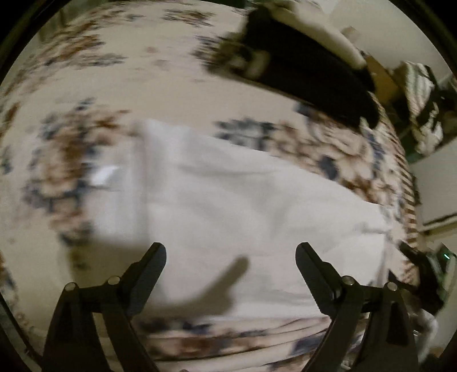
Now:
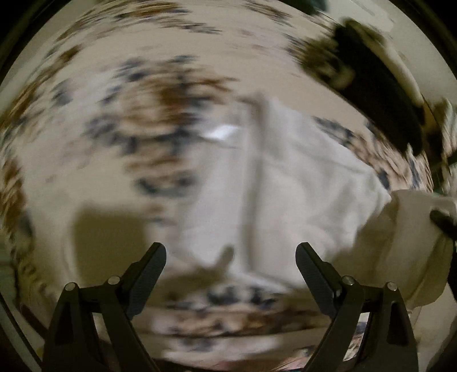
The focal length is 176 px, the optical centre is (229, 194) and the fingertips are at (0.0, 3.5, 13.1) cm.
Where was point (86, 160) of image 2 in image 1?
[28, 222]
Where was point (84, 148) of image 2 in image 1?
[24, 212]
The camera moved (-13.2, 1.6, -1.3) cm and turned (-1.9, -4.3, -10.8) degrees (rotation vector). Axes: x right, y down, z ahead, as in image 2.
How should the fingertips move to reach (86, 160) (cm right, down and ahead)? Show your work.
Match in image 1: (28, 222)
Lens distortion: too large to triangulate
Depth ≈ 14.5 cm
Right of the camera ≈ -16.0 cm
Down from the camera ≈ -3.7 cm
From the fingertips = (right, down, depth) − fingertips = (-16.0, -3.7, 14.5) − (0.0, 3.5, 13.1) = (-16.0, -7.2, 1.4) cm
Between the fingers? no
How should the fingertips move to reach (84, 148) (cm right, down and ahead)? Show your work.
Match in image 1: (24, 212)
Lens distortion: too large to triangulate
Depth ≈ 14.7 cm
Right of the camera ≈ -16.8 cm
Down from the camera ≈ -5.3 cm
From the fingertips = (right, down, depth) − fingertips = (-16.8, -5.3, 14.7) − (0.0, 3.5, 13.1) = (-16.8, -8.8, 1.6) cm
Between the fingers? no
